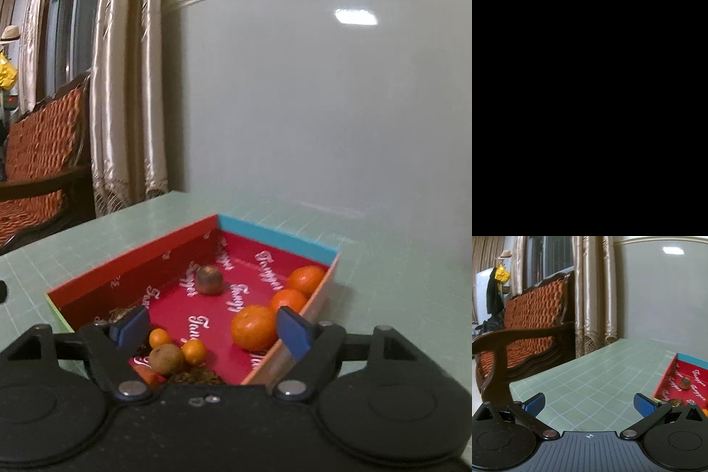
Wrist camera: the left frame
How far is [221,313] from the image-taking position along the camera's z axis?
26.3 cm

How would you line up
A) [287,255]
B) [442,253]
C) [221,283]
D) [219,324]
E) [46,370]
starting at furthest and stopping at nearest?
[442,253] → [287,255] → [221,283] → [219,324] → [46,370]

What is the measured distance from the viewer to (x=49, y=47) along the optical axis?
120.1cm

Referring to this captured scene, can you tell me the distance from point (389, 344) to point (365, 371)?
1.09 inches

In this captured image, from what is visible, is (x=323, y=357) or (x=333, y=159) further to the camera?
(x=333, y=159)

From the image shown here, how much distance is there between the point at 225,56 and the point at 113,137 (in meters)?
0.339

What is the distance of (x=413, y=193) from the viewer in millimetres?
402

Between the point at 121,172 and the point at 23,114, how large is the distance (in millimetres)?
1495

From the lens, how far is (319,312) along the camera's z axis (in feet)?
0.892

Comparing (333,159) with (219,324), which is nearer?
(219,324)

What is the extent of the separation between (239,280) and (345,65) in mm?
425

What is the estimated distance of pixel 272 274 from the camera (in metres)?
0.330

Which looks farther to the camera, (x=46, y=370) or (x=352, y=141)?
(x=352, y=141)

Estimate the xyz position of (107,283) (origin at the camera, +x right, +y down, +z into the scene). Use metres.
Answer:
(-0.120, 0.045, 0.232)

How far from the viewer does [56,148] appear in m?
0.761

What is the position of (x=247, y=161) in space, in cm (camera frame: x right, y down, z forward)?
(2.9, -16.6, 58.8)

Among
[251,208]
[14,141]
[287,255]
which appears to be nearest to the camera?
[287,255]

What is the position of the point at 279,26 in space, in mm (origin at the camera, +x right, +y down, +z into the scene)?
(102, -435, 431)

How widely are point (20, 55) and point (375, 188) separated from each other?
235.2 centimetres

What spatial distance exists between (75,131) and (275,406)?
2.940ft

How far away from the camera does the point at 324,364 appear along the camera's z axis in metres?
0.065

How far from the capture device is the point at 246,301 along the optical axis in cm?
28.1

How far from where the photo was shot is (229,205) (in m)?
0.574
